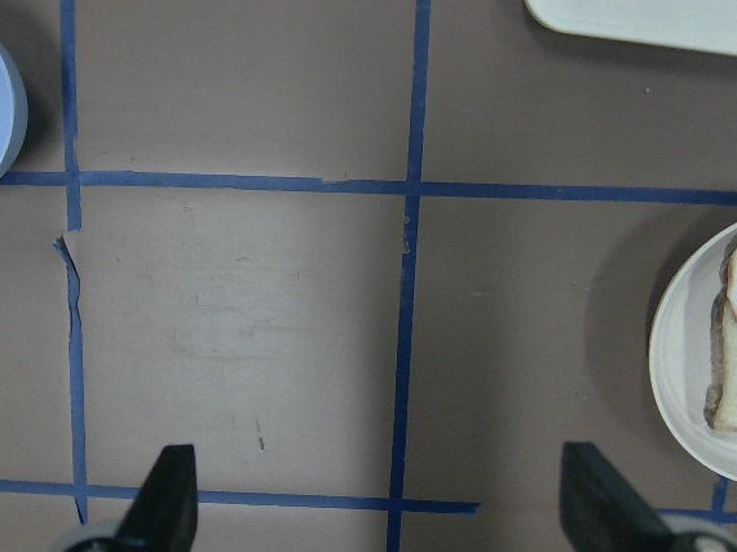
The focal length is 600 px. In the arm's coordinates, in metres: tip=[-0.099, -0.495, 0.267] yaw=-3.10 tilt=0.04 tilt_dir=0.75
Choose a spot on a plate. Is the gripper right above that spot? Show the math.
Plate: pixel (680, 332)
Going straight down, the gripper lands at: (356, 273)
Error right in the picture ≈ 0.230 m
Error up in the picture ≈ -0.042 m
Picture right, in the arm's axes = (cos(yaw), sin(yaw)) = (cos(-3.10), sin(-3.10)) = (-0.999, -0.042)
Picture up, in the arm's axes = (-sin(yaw), cos(yaw)) = (0.042, -0.999)
Move = error right × picture right + error up × picture up = 0.230 × (-0.999, -0.042) + (-0.042) × (0.042, -0.999) = (-0.232, 0.032) m
Target = tip + move = (-0.099, -0.495) + (-0.232, 0.032) = (-0.331, -0.463) m
Distance to move = √((-0.232)² + 0.032²) = 0.234 m
Lined up (within 0.02 m)? 0.234 ≥ 0.02, so no
